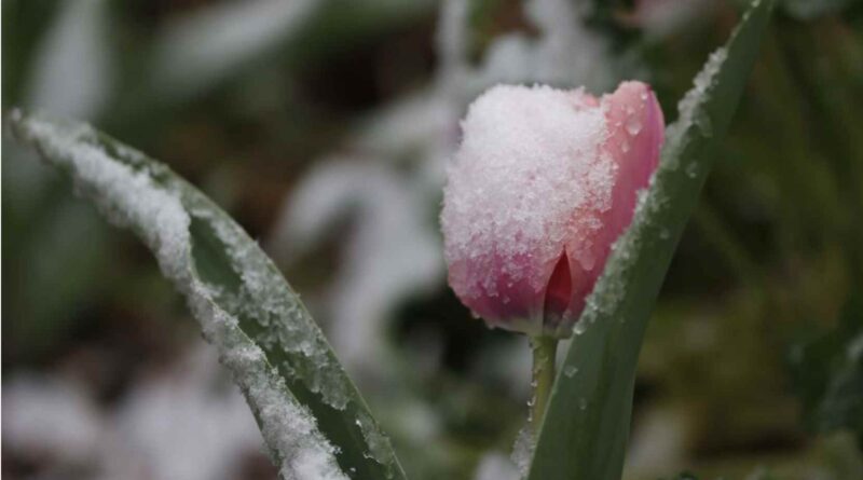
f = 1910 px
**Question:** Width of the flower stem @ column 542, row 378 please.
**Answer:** 4 mm wide.

